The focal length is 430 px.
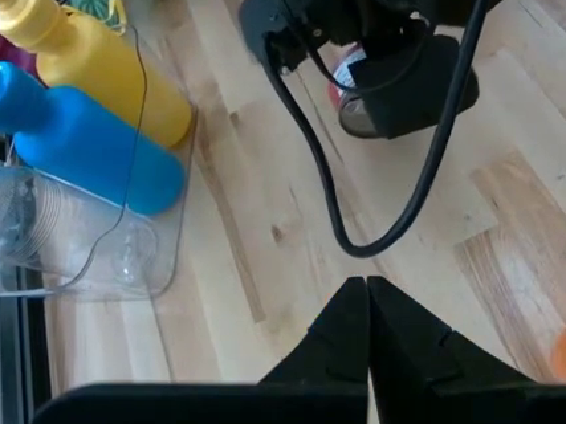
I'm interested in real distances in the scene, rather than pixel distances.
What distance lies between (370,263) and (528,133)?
0.545ft

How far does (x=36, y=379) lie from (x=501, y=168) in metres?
0.473

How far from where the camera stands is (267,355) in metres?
0.361

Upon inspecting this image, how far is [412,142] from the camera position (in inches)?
14.52

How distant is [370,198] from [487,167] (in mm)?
99

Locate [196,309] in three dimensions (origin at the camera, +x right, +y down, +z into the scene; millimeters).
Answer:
(-78, 90, 404)

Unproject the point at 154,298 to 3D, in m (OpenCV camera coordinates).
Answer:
(-0.123, 0.084, 0.429)

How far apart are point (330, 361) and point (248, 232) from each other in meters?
0.348

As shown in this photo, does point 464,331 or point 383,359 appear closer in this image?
point 383,359

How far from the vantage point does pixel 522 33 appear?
1.172 ft

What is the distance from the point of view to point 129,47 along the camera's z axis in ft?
1.329

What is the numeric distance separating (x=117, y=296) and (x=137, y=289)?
3.0cm

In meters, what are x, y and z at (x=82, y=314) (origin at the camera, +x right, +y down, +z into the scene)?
(-0.203, 0.105, 0.459)

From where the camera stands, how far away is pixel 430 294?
12.61 inches

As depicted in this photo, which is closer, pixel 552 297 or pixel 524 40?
pixel 552 297

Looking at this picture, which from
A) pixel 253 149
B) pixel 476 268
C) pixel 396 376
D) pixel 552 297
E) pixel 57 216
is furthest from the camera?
pixel 253 149

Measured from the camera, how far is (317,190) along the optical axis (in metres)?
0.393

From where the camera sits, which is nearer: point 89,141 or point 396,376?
point 396,376

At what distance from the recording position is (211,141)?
0.468 meters

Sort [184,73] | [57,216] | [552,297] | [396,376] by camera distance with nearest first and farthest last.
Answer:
[396,376]
[552,297]
[57,216]
[184,73]

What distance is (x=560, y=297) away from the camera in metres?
0.282

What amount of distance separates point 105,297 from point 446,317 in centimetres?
33.1

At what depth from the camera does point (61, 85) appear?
36.9 cm
